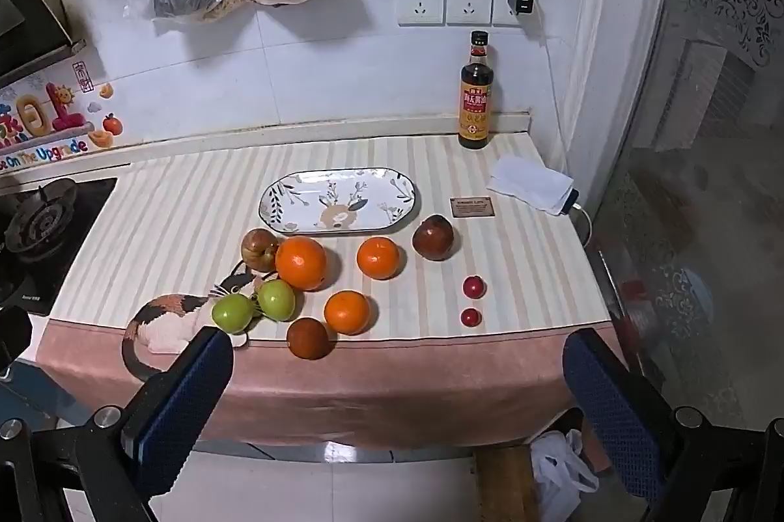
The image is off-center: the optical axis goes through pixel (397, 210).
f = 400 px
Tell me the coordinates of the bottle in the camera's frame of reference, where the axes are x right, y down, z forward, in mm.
(151, -268, 718)
